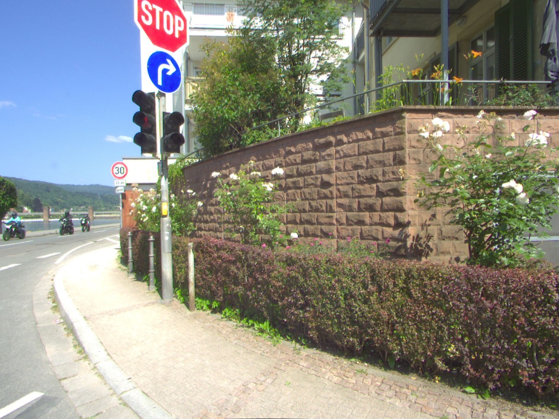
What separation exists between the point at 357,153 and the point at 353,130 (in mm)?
310

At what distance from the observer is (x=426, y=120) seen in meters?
4.26

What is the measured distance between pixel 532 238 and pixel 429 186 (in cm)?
99

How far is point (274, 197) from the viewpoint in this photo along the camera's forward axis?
5.29 metres

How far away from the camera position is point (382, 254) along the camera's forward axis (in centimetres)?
434

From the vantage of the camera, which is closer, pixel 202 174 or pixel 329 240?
pixel 329 240

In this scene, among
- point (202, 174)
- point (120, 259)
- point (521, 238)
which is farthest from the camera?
point (120, 259)

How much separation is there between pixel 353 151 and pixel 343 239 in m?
1.18

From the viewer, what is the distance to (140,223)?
454 inches

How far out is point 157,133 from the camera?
4.88m

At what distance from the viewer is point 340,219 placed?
4866 mm

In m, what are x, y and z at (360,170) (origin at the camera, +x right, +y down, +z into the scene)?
(1.08, -0.50, 4.65)

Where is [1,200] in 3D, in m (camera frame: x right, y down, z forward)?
(-20.48, -0.66, 24.44)

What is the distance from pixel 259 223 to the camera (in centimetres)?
527

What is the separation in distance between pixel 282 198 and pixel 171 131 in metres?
2.02

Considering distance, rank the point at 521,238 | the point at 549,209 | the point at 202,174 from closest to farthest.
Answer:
the point at 549,209 → the point at 521,238 → the point at 202,174

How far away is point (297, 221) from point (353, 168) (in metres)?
1.26

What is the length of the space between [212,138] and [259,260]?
5530mm

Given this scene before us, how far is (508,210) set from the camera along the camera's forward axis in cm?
264

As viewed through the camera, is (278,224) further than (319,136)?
No

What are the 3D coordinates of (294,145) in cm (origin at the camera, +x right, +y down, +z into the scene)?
(24, -98, 548)

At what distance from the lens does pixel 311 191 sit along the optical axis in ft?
17.2

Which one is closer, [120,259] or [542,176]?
[542,176]
